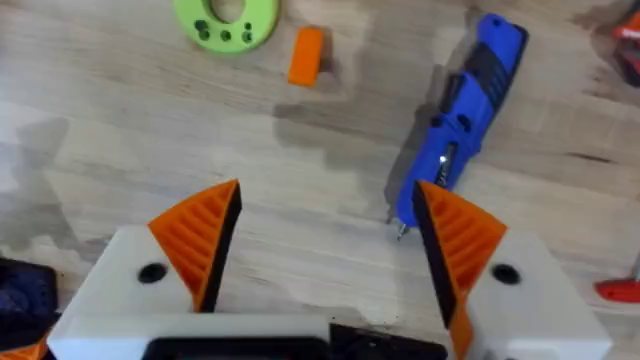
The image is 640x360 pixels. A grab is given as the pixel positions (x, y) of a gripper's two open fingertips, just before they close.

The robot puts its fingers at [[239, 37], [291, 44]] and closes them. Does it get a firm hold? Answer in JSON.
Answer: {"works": false, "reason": "finger_hits_object"}

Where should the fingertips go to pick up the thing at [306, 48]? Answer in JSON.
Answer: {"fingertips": [[281, 49], [333, 60]]}

